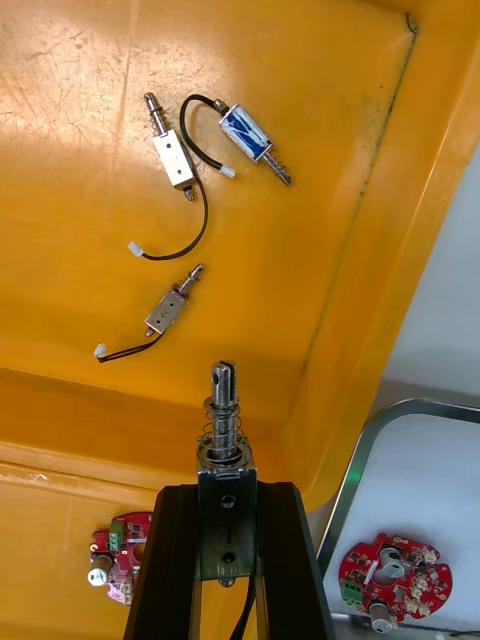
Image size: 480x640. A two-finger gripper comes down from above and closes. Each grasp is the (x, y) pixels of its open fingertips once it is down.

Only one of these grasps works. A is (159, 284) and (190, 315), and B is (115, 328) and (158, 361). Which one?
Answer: A

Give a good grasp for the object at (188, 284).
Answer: [[156, 277], [201, 312]]

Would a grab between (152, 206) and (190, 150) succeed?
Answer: No

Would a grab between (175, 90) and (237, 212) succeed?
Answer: No

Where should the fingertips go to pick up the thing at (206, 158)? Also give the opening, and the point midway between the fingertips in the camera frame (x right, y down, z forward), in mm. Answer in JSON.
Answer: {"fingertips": [[191, 176], [221, 137]], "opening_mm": 28, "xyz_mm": [-14, -90, 230]}

